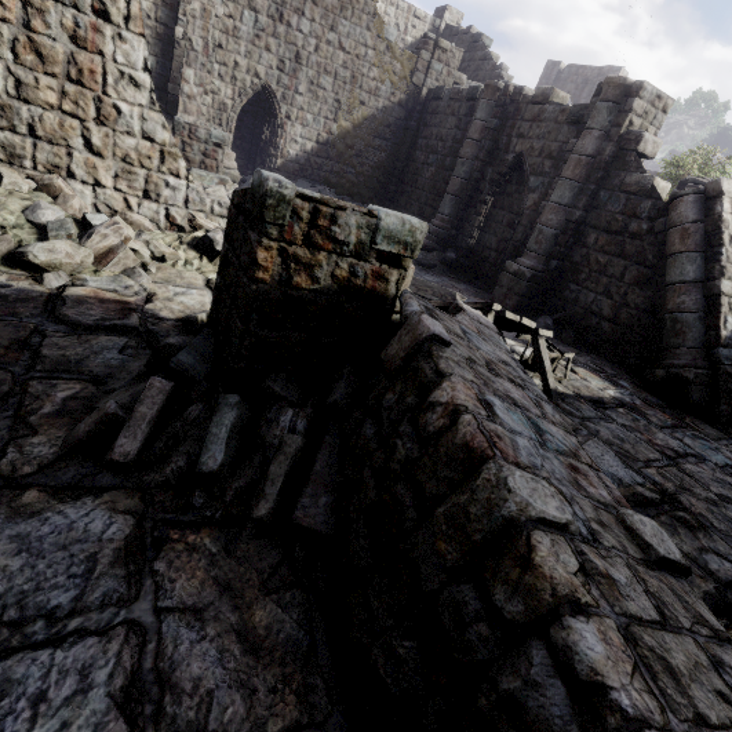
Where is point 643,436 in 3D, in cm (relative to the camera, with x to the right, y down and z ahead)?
(414, 103, 684)

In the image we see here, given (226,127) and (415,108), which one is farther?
(415,108)

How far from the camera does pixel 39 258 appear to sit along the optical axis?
17.1ft

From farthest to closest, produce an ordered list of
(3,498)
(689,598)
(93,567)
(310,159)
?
(310,159) > (3,498) > (93,567) > (689,598)

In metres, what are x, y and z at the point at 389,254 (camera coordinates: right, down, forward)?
(0.19, -0.91, 3.55)

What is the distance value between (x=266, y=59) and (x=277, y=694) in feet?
60.9

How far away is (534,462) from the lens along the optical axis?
2355 mm

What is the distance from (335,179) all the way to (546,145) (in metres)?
8.90

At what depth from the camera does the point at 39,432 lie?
10.2 ft

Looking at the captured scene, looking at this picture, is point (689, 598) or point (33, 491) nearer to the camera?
point (689, 598)

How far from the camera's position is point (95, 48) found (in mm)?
6263

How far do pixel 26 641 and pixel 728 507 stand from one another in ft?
22.9

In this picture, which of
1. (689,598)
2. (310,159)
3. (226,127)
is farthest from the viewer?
(310,159)

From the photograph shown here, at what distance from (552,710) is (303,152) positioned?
62.4 ft

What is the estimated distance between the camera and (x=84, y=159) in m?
6.87

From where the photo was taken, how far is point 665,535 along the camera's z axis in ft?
8.38

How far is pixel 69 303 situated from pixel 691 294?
1071cm

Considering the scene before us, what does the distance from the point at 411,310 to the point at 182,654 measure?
2426 mm

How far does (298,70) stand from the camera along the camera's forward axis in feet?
52.4

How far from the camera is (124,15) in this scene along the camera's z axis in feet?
20.4

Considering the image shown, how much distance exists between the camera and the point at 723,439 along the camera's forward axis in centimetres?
786

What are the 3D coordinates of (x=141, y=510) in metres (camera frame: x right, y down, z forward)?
(-1.45, 0.93, 2.83)

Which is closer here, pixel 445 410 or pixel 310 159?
pixel 445 410
